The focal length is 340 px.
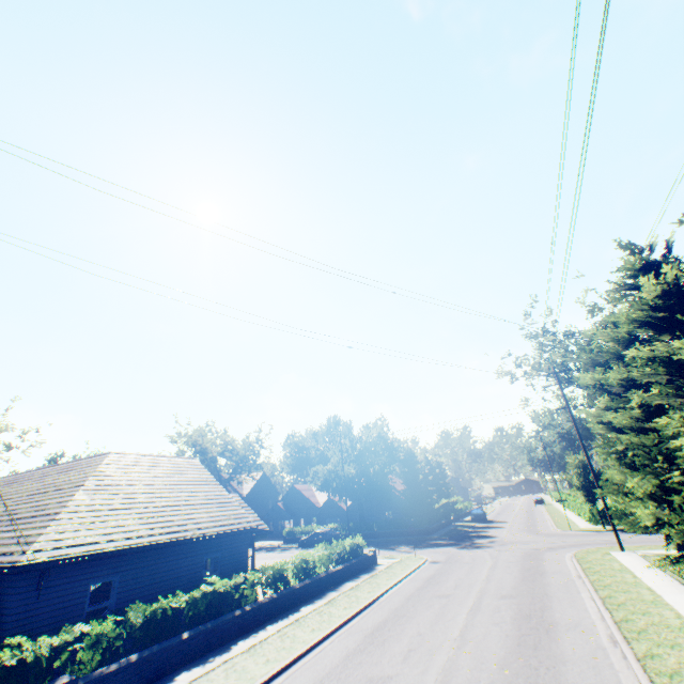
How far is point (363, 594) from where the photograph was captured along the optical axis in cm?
1652

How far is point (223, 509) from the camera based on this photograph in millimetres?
18797

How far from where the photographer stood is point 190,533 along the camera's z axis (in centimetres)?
1543

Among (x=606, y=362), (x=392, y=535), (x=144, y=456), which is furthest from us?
(x=392, y=535)

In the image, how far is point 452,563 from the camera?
72.2ft

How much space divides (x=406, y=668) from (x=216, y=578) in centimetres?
839

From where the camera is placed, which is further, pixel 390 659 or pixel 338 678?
pixel 390 659

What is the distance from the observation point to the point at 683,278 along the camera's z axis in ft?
35.6

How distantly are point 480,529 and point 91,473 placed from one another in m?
38.6

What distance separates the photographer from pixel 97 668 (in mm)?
9414

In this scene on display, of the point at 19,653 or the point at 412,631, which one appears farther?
the point at 412,631

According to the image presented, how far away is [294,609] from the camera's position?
50.2 ft

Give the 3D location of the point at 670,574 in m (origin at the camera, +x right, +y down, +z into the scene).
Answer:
(14.14, 10.00, 14.71)

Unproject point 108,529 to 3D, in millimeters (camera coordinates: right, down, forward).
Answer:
(-8973, 7207, 13141)

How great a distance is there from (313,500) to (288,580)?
134 feet

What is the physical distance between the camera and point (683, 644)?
345 inches

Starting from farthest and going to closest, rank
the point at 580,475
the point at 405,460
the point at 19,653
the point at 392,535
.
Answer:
1. the point at 405,460
2. the point at 392,535
3. the point at 580,475
4. the point at 19,653

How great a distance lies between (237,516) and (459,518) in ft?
150

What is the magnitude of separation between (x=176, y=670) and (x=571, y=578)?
16.8 m

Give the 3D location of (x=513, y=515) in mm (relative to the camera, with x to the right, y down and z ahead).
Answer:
(25877, 26200, 51594)

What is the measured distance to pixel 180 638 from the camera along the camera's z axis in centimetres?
1093

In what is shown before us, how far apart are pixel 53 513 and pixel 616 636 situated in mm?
18962

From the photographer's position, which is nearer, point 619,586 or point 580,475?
point 619,586
